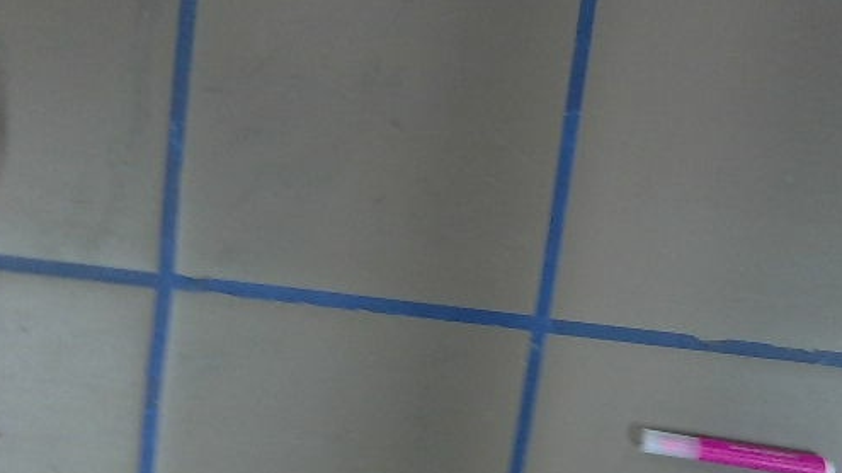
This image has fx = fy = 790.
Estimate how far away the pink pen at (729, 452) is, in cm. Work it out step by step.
Actual size ~ 13.9 cm
Opposite edges: (635, 438), (834, 469)
Apparent size = sqrt((834 - 635)**2 + (469 - 438)**2) = 201 px
Depth = focal length * actual size / apparent size = 790 * 13.9 / 201 = 54.6 cm
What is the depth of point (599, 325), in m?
0.521
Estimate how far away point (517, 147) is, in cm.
49.9
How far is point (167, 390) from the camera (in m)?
0.504
